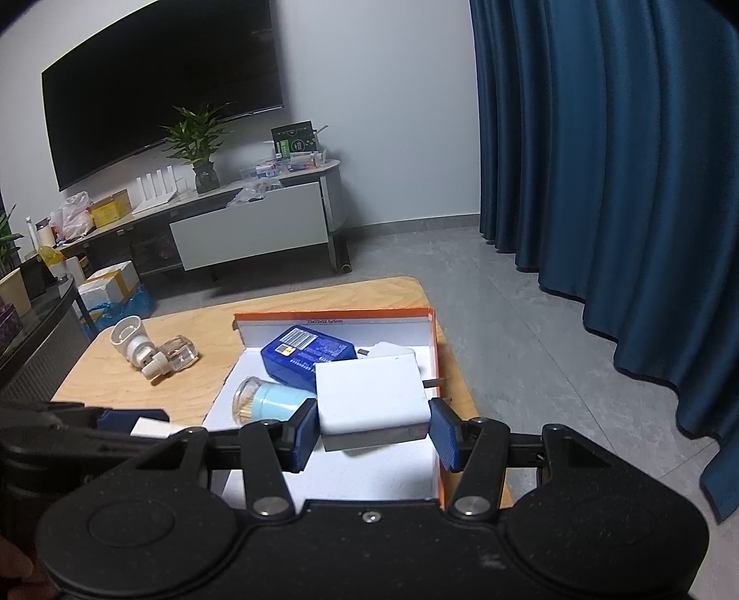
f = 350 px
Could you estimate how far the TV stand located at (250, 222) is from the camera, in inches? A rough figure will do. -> Close to 43 in.
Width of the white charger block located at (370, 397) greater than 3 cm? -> yes
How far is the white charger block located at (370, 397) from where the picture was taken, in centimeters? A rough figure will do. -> Its depth is about 13 cm.
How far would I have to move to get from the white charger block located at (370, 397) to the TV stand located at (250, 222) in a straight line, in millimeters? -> That's roughly 1118 mm.
